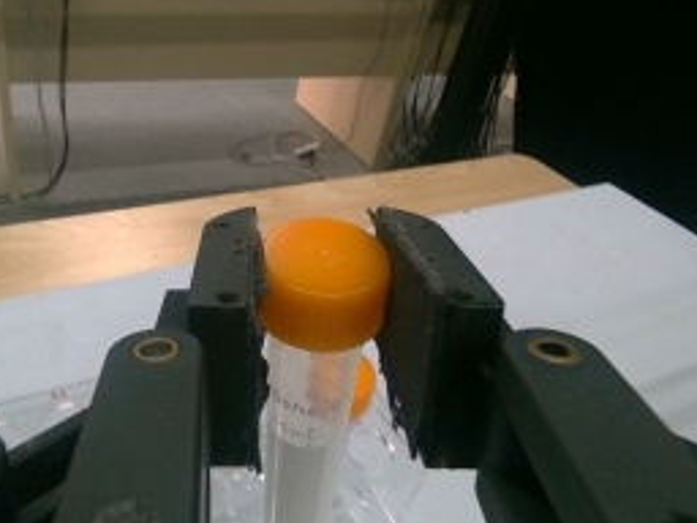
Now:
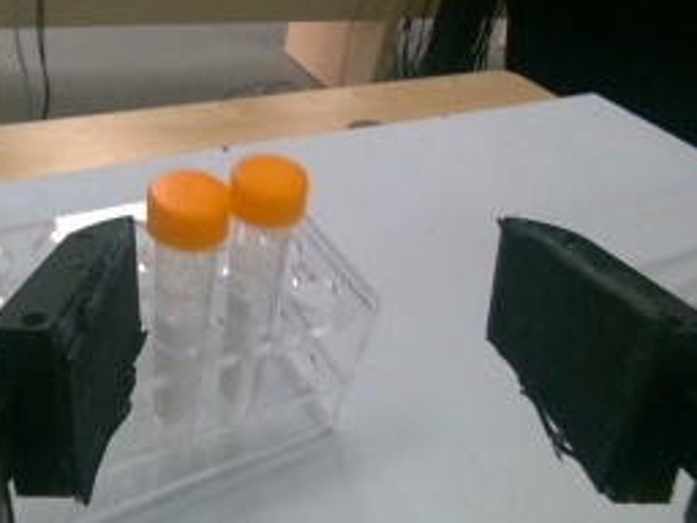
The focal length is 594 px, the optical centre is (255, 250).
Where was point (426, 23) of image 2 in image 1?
[435, 79]
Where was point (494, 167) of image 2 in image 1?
[517, 267]
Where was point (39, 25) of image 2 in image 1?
[61, 80]
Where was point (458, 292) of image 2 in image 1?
hidden
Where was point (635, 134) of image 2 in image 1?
[651, 229]
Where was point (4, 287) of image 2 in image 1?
hidden
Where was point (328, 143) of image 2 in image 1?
hidden
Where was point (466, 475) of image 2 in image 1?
out of view
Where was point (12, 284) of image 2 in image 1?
hidden
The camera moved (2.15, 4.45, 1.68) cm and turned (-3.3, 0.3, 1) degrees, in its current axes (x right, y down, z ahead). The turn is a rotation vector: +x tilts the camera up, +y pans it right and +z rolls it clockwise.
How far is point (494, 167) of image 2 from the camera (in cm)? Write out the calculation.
Match in image 1: (517, 267)
Lens distortion: small
With the camera's turn undone = (517, 267) rotated by (3.3, -0.3, -1) degrees = (513, 228)
Disparity in y = 228 - 167 = 61 px
Pixels from centre = 228 - 250 = -22 px
Depth = (focal length * move down - pixels from centre * move ahead) / disparity = (594 * 4.45 - (-22) * 1.68) / 61 = (2643.3 - (-36.96)) / 61 = 2680.26 / 61 = 43.9 cm
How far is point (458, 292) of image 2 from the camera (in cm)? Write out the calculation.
Match in image 1: hidden, so can't triangulate
Depth by eye ≈ 31.8 cm
